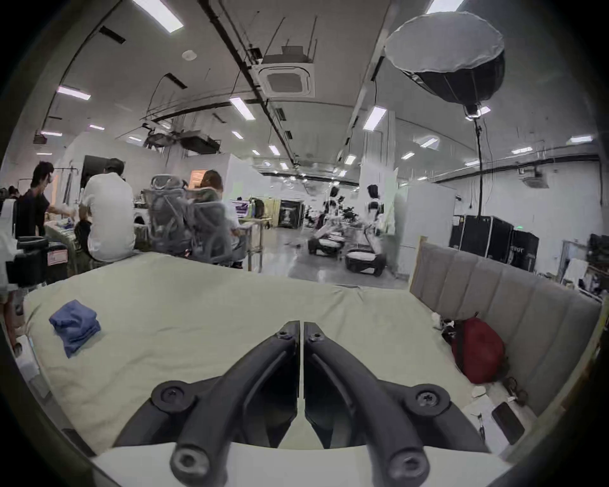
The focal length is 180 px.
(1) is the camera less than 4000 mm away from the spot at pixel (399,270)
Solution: yes
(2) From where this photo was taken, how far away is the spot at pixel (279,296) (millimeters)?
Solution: 854 mm
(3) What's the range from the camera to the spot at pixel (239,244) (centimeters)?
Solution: 171.1 cm
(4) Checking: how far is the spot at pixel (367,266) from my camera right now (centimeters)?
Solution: 287.4 cm
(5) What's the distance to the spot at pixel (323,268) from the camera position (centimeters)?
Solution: 313.3 cm
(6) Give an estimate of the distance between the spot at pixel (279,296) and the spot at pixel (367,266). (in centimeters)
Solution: 233.4 cm
